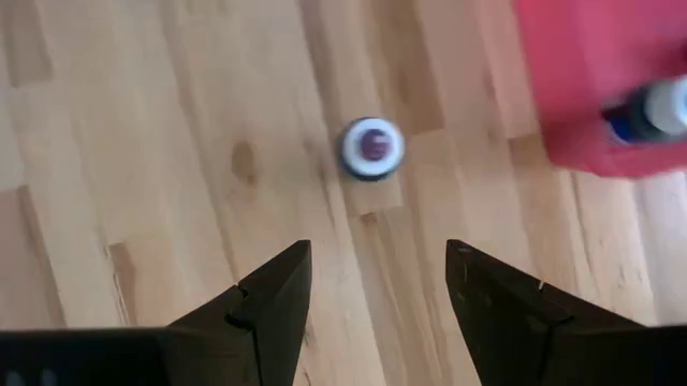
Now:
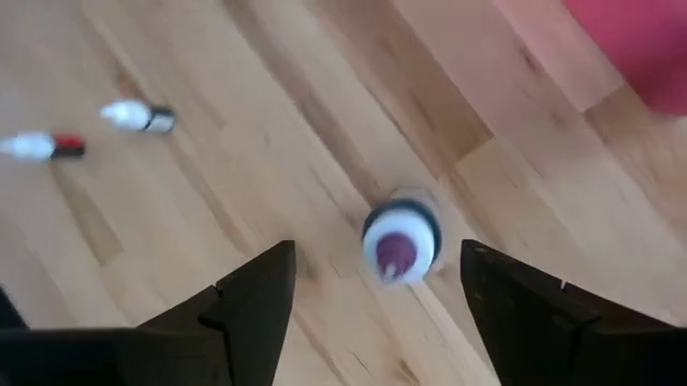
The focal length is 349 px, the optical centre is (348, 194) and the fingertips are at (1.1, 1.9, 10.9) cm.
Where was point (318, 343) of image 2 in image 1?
[228, 241]
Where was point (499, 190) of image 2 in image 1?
[432, 170]
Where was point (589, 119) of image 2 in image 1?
[510, 145]
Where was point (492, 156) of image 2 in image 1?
[437, 142]
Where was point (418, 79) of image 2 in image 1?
[409, 62]
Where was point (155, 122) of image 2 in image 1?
out of view
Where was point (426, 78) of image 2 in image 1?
[415, 63]
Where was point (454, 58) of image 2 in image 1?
[441, 58]
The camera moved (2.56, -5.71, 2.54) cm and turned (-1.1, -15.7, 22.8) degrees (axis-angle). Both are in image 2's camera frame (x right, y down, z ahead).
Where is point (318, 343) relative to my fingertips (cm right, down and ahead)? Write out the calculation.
Match in image 1: (228, 241)
Lens distortion: small
Corrected for the turn = (228, 241) rotated by (1.1, 15.7, -22.8) degrees = (350, 255)
Shift in y = 255 - 343 = -88 px
Pixels from centre = 255 - 194 = 61 px
Depth = (focal length · move down - pixels from centre · move ahead) / shift = (349 · (-5.71) - 61 · 2.54) / (-88) = (-1992.79 - 154.94) / (-88) = -2147.73 / (-88) = 24.4 cm
Right of the camera = (x - centre x) · depth / focal length = (318 - 348) · 24.4 / 349 = -2.1 cm
Down from the camera = (y - centre y) · depth / focal length = (343 - 194) · 24.4 / 349 = 10.4 cm
From the fingertips = (right, down, depth) - fingertips = (-2.1, 10.4, 24.4) - (1.1, 1.9, 10.9) = (-3.2, 8.5, 13.5) cm
Between the fingers? no
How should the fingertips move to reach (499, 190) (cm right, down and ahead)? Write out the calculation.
Match in image 1: (432, 170)
Lens distortion: small
Corrected for the turn = (432, 170) rotated by (1.1, 15.7, -22.8) degrees = (521, 106)
Shift in y = 106 - 190 = -84 px
Pixels from centre = 106 - 194 = -88 px
Depth = (focal length · move down - pixels from centre · move ahead) / shift = (349 · (-5.71) - (-88) · 2.54) / (-84) = (-1992.79 - (-223.52)) / (-84) = -1769.27 / (-84) = 21.1 cm
Right of the camera = (x - centre x) · depth / focal length = (499 - 348) · 21.1 / 349 = 9.1 cm
Down from the camera = (y - centre y) · depth / focal length = (190 - 194) · 21.1 / 349 = -0.2 cm
From the fingertips = (right, down, depth) - fingertips = (9.1, -0.2, 21.1) - (1.1, 1.9, 10.9) = (8.0, -2.1, 10.2) cm
Between the fingers? no
